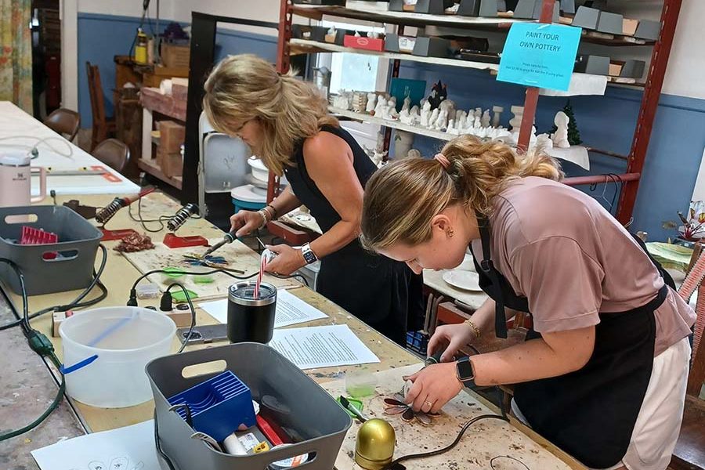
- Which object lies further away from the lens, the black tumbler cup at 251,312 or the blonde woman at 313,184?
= blonde woman
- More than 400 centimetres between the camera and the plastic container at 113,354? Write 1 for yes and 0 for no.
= 0
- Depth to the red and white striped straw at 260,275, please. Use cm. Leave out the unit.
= 202.0
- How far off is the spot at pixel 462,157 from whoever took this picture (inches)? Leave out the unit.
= 74.4
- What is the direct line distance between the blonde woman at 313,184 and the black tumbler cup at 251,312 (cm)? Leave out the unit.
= 59.3
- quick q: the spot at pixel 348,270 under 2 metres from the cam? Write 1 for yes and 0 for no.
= 0
